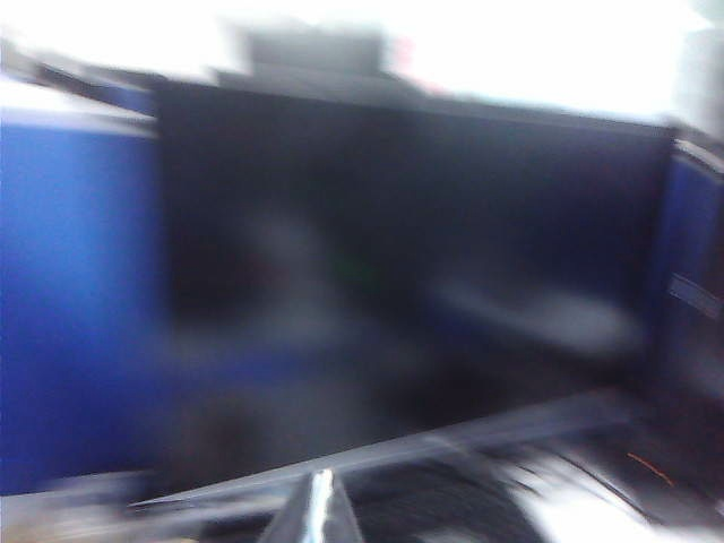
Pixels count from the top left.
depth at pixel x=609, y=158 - 55 cm
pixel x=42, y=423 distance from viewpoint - 56 cm
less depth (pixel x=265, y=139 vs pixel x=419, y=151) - Pixel x=265, y=139
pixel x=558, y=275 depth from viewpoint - 57 cm
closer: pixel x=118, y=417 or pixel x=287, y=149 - Pixel x=287, y=149
